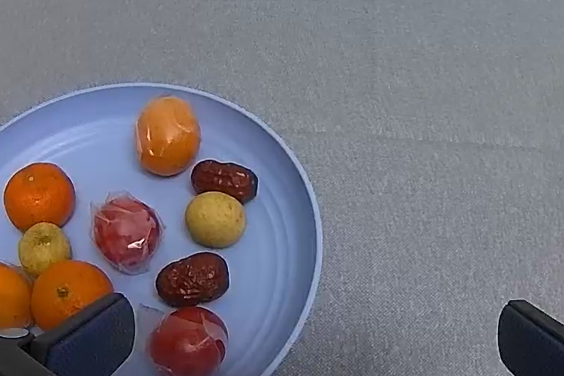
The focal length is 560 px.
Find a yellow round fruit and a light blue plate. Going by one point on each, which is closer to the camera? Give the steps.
Yellow round fruit: at (215, 217), depth ≈ 24.9 cm
Light blue plate: at (82, 132), depth ≈ 29.3 cm
Compare the depths: 24.9 < 29.3
Closer: yellow round fruit
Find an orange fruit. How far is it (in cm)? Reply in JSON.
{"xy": [40, 193], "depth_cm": 24.6}
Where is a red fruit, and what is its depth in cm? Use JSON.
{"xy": [186, 346], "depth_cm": 20.5}
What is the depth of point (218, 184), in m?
0.267
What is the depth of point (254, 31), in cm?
37.0
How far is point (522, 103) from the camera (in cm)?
33.8
